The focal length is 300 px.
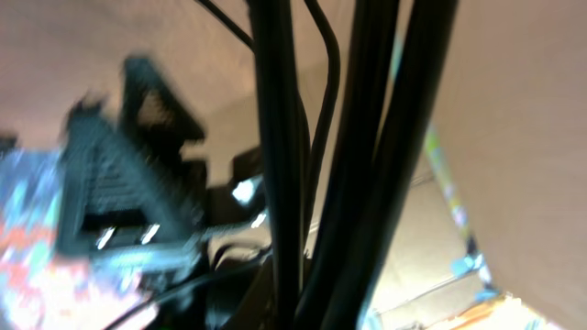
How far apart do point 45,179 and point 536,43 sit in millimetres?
1222

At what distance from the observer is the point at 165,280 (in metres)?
0.227

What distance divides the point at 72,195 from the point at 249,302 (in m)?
0.116

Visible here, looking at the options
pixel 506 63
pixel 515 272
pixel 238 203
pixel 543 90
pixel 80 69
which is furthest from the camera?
pixel 515 272

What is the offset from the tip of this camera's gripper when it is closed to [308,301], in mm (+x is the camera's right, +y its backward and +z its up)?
(4, 26, 2)

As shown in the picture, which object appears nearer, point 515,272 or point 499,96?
point 499,96

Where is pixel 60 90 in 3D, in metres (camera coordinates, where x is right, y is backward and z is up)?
(-0.312, -0.395, 0.101)

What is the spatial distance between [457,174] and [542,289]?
0.298 meters

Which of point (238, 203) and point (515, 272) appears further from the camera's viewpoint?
point (515, 272)

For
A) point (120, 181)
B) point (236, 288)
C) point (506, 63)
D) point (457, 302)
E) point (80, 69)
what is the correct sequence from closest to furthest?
point (120, 181) < point (236, 288) < point (80, 69) < point (506, 63) < point (457, 302)

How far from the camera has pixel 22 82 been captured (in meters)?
0.346

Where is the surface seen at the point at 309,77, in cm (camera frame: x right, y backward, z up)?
(4.3, -85.1, 25.1)

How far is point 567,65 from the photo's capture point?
361 millimetres

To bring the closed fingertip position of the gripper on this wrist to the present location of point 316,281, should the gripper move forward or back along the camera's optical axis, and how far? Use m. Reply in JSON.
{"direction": "back", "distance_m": 0.026}

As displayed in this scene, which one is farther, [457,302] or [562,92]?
[457,302]

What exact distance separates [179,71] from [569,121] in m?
0.577

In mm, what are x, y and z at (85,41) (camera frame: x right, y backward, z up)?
(-228, -323, 135)

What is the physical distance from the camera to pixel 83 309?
93.0 cm

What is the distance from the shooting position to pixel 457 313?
35.14 inches

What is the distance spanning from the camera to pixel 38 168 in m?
0.910

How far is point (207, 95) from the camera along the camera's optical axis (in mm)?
689

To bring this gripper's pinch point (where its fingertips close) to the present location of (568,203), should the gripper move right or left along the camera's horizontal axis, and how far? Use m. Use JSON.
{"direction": "right", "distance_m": 0.423}

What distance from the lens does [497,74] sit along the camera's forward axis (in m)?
0.479

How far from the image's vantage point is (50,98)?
404mm

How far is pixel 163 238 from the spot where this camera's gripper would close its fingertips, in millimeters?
86

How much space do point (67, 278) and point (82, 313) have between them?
0.120 metres

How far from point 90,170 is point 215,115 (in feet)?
2.467
